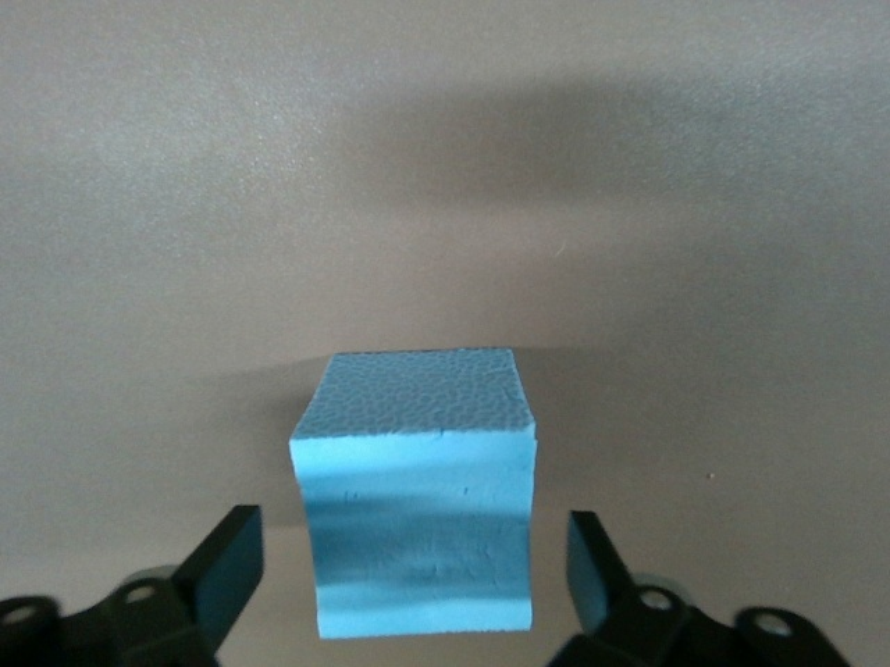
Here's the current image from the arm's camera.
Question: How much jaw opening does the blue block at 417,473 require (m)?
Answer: 0.053 meters.

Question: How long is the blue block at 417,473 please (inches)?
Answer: 3.0 inches.

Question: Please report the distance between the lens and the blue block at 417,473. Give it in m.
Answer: 0.121 meters.

